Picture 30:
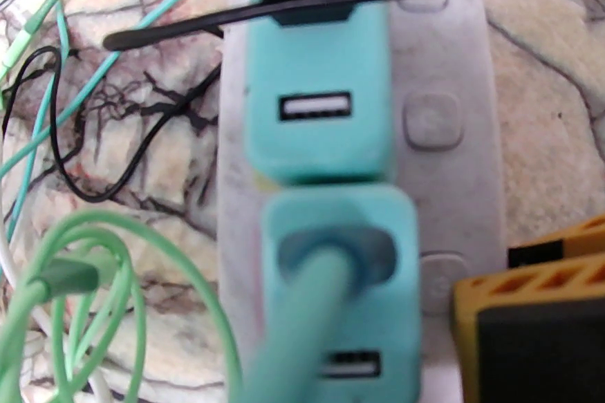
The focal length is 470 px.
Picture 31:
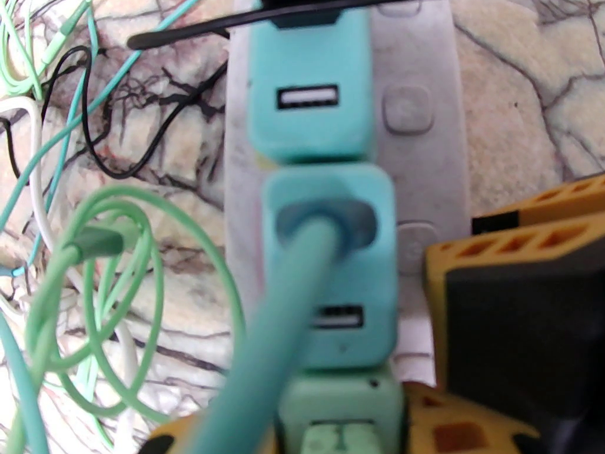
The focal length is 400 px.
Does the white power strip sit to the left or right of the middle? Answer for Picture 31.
right
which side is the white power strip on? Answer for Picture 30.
right
